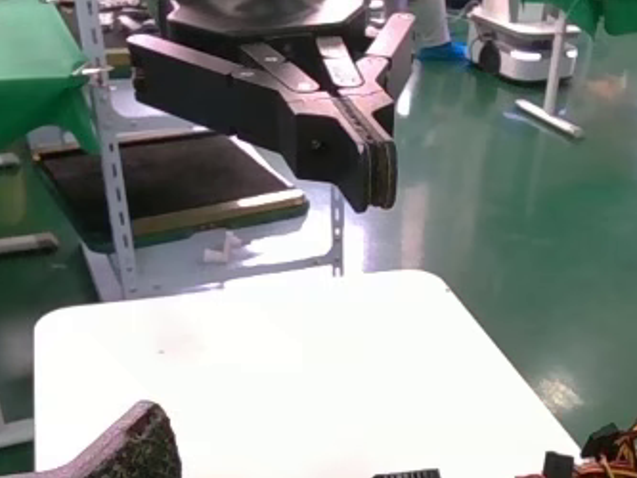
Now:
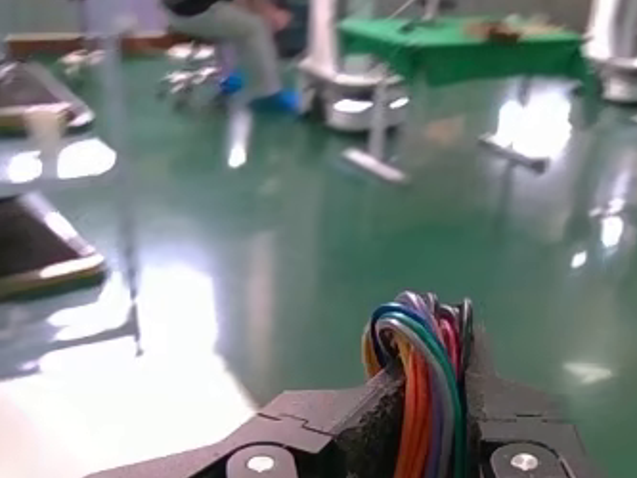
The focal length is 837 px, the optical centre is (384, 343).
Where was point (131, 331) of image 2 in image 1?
[332, 260]
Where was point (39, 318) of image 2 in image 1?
[247, 243]
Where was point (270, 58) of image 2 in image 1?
[443, 7]
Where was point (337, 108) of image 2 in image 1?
[513, 57]
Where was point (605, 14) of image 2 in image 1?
out of view
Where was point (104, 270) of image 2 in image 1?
[305, 202]
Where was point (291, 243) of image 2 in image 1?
[451, 194]
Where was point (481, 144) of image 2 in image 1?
out of view
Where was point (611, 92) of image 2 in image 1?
out of view
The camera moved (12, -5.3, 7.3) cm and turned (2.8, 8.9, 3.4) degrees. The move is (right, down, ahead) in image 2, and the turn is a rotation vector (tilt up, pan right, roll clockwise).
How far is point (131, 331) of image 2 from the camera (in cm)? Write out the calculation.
Same point in image 1: (332, 260)
Lens distortion: small
Corrected for the turn = (332, 260) rotated by (-2.8, -8.9, -3.4) degrees = (196, 307)
Shift in x = 196 - 131 = 65 px
Pixels from centre = 196 - 384 = -188 px
Depth = (focal length × move right - pixels from centre × move ahead) / shift = (837 × 12 - (-188) × 7.3) / 65 = (10044 - (-1372.4)) / 65 = 11416.4 / 65 = 175.6 cm
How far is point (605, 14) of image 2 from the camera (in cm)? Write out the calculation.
Same point in image 1: out of view, so can't triangulate
Estimated depth ≈ 522.7 cm
